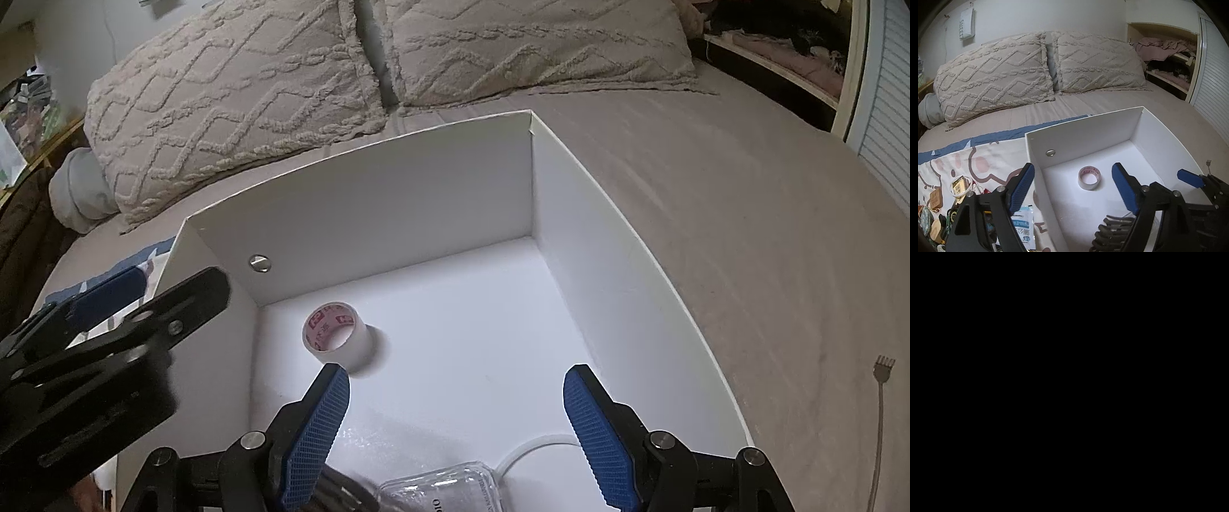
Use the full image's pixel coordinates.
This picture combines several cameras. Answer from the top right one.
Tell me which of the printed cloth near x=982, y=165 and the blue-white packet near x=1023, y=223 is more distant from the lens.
the printed cloth
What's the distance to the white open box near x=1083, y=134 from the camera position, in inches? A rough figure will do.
9in
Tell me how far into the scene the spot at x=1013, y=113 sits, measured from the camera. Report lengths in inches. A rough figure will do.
19in
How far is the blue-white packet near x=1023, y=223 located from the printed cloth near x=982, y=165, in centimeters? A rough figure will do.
18cm
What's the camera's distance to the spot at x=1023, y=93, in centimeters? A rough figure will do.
51cm
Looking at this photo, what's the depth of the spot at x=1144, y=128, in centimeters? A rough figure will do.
25cm
